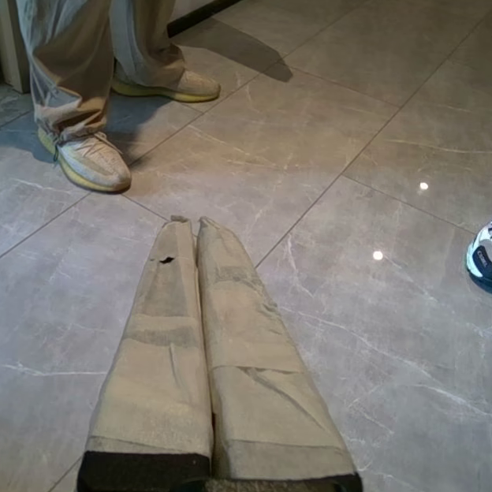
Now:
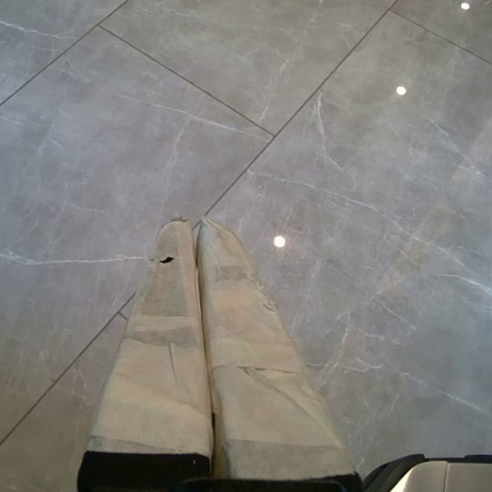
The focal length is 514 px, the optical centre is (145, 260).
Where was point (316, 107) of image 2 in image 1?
[287, 246]
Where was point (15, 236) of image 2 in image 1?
[25, 350]
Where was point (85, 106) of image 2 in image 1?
[91, 245]
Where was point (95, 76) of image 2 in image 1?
[100, 222]
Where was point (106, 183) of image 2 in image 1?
[108, 306]
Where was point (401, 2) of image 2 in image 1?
[351, 169]
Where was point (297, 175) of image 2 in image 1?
[275, 300]
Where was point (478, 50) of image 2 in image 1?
[418, 204]
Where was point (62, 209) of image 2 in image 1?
[68, 328]
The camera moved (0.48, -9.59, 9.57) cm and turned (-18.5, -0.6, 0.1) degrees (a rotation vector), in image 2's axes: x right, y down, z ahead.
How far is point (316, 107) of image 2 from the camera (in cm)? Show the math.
Match in image 1: (287, 246)
Lens distortion: small
Corrected for the turn = (287, 246) rotated by (18.5, 0.6, -0.1) degrees = (302, 72)
Parallax in y = 72 - 107 = -35 px
Pixels from centre = 72 - 260 = -188 px
Depth = (focal length * move down - pixels from centre * move ahead) / parallax = (514 * (-9.59) - (-188) * 9.57) / (-35) = (-4929.26 - (-1799.16)) / (-35) = -3130.1 / (-35) = 89.4 cm
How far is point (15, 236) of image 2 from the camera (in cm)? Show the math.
Match in image 1: (25, 350)
Lens distortion: small
Corrected for the turn = (25, 350) rotated by (18.5, 0.6, -0.1) degrees = (31, 183)
Parallax in y = 183 - 236 = -53 px
Pixels from centre = 183 - 260 = -77 px
Depth = (focal length * move down - pixels from centre * move ahead) / parallax = (514 * (-9.59) - (-77) * 9.57) / (-53) = (-4929.26 - (-736.89)) / (-53) = -4192.37 / (-53) = 79.1 cm
